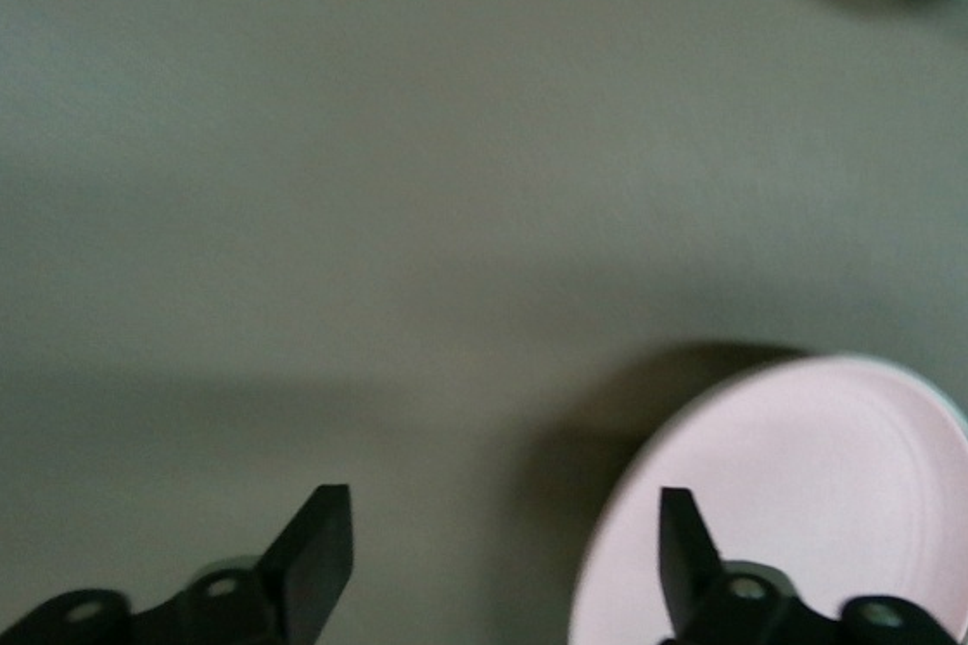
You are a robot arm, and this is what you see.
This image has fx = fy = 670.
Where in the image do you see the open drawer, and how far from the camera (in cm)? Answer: The camera can't see the open drawer from here.
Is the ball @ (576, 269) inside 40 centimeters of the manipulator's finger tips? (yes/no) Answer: This image doesn't seem to have a ball in it.
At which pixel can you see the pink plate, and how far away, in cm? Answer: (818, 502), 28.2 centimeters
